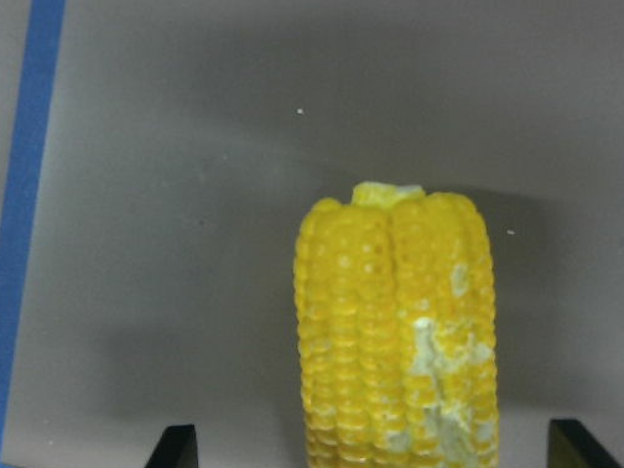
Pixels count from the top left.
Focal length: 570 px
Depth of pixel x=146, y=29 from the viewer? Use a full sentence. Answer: The distance from the camera to pixel x=146, y=29 comes out to 17.0 centimetres.
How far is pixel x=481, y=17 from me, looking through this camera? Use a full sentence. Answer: As far as I can tell, pixel x=481, y=17 is 16.6 centimetres from the camera.
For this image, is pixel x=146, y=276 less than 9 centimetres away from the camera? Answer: No.
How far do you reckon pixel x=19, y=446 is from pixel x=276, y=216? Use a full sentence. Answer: From pixel x=19, y=446 to pixel x=276, y=216 it is 11.3 centimetres.
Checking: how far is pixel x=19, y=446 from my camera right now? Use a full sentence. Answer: The z-distance from the camera to pixel x=19, y=446 is 18.8 centimetres.
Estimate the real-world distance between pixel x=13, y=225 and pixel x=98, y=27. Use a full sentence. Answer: Measured point to point, pixel x=13, y=225 and pixel x=98, y=27 are 6.6 centimetres apart.
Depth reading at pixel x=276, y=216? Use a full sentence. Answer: Measured from the camera, pixel x=276, y=216 is 17.5 centimetres away.
